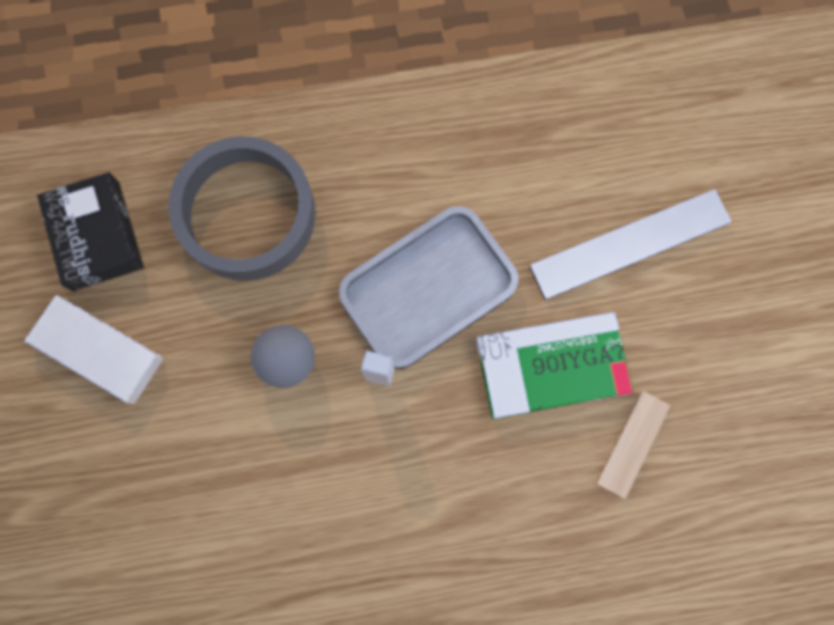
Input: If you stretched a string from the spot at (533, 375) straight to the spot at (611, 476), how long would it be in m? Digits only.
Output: 0.08
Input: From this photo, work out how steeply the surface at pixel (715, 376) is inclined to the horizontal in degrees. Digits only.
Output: 0
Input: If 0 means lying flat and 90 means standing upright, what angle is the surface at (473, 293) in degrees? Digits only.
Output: 0
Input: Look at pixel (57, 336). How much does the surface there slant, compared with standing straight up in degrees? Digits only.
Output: 90
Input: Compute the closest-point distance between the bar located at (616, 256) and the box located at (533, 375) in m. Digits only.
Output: 0.02
